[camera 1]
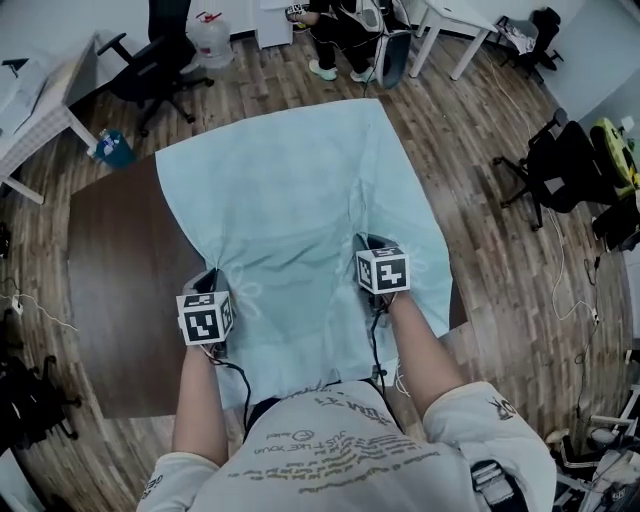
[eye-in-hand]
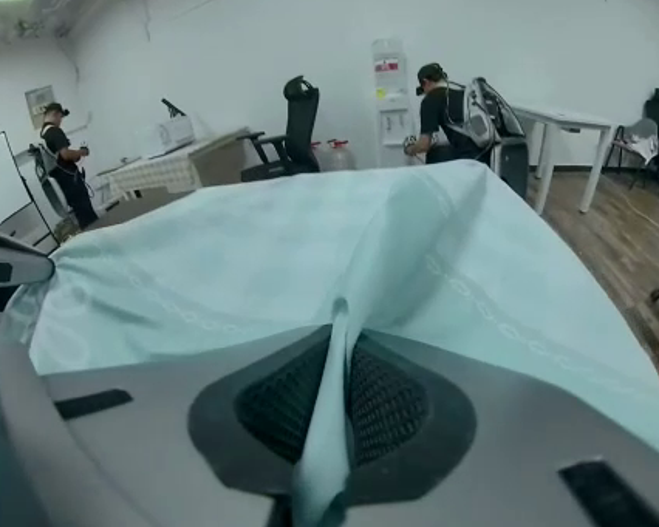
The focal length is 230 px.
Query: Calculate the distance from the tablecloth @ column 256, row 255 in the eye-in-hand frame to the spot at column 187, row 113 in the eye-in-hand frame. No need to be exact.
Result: 2.8 meters
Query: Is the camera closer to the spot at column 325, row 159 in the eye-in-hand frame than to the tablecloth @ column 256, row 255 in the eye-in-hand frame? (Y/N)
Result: N
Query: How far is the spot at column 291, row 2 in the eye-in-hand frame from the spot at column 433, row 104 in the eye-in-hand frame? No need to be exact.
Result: 1.6 meters
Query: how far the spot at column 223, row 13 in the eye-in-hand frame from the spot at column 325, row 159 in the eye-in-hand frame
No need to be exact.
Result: 1.8 meters
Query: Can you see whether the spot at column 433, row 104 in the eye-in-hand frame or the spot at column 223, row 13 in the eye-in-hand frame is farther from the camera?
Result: The spot at column 223, row 13 in the eye-in-hand frame
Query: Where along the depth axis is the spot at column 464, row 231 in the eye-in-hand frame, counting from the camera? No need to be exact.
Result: 0.3 meters
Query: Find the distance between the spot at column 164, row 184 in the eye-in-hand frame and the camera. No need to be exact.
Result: 1.6 meters
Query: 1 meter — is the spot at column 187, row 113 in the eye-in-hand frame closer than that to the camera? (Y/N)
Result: N
